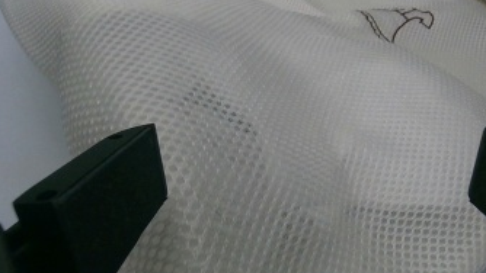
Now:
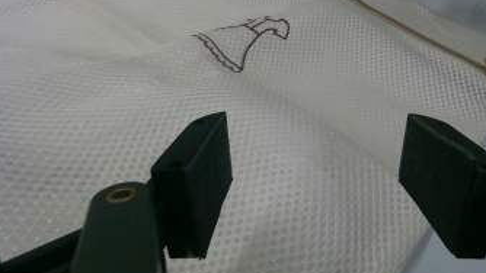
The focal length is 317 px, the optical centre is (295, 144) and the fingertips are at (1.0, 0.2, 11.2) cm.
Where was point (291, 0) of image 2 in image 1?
out of view
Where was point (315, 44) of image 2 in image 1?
[454, 37]
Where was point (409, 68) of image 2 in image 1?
out of view
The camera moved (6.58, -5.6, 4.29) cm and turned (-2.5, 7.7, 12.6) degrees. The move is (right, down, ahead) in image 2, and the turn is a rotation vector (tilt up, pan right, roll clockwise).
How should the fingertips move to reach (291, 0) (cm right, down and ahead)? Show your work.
Match in image 1: out of view, so can't triangulate
Depth ≈ 29.3 cm
Right of the camera = (x − centre x) × depth / focal length = (291 − 295) × 29.3 / 317 = -0.4 cm
Down from the camera = (y − centre y) × depth / focal length = (0 − 144) × 29.3 / 317 = -13.3 cm
Offset = (right, down, depth) − fingertips = (-0.4, -13.3, 29.3) − (1.0, 0.2, 11.2) = (-1.4, -13.5, 18.1) cm
If I closed now, would that point be between the fingertips? no
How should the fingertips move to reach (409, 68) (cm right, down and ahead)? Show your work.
Match in image 1: out of view, so can't triangulate
Depth ≈ 25.3 cm
Right of the camera = (x − centre x) × depth / focal length = (409 − 295) × 25.3 / 317 = 9.1 cm
Down from the camera = (y − centre y) × depth / focal length = (68 − 144) × 25.3 / 317 = -6.1 cm
Offset = (right, down, depth) − fingertips = (9.1, -6.1, 25.3) − (1.0, 0.2, 11.2) = (8.1, -6.3, 14.1) cm
If I closed now, would that point be between the fingertips? no
